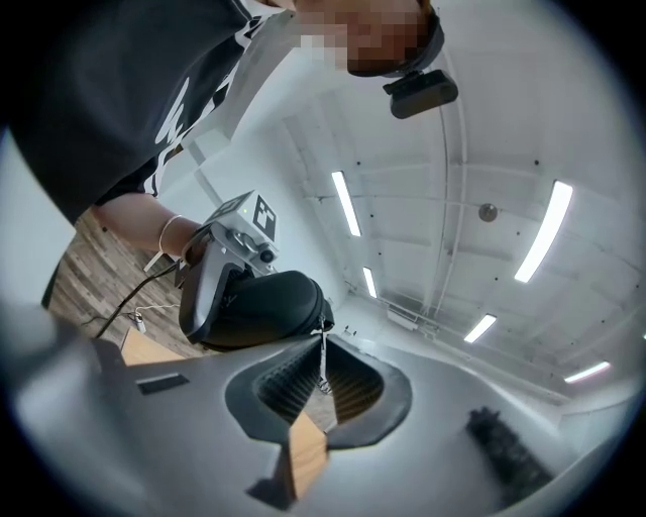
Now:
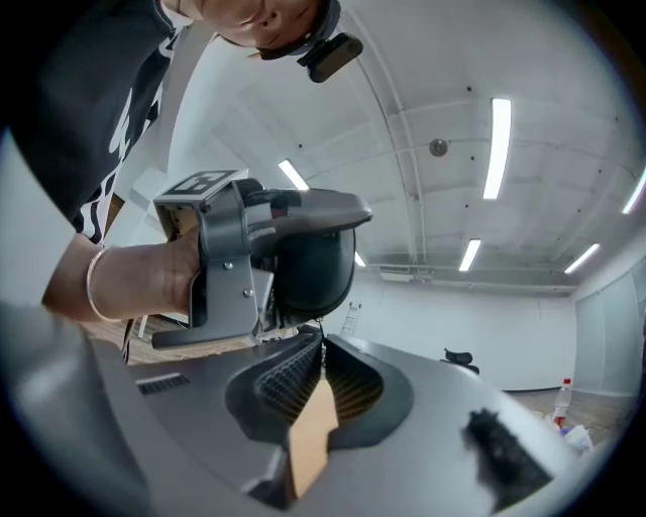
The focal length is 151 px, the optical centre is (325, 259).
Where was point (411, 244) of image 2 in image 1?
[428, 296]
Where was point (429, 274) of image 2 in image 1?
[434, 331]
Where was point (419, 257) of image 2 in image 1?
[430, 311]
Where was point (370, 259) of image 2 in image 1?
[384, 293]
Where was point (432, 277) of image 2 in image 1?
[435, 335]
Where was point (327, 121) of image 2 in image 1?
[391, 149]
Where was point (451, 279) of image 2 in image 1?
[453, 344]
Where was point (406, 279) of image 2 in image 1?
[410, 326]
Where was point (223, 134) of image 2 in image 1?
[293, 126]
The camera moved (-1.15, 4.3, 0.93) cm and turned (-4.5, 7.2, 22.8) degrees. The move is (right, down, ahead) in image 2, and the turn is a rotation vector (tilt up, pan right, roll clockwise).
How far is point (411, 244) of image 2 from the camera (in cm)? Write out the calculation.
Match in image 1: (428, 296)
Lens distortion: too large to triangulate
Estimated depth ≈ 347.8 cm
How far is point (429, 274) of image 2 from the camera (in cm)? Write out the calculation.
Match in image 1: (434, 331)
Lens distortion: too large to triangulate
Estimated depth ≈ 370.4 cm
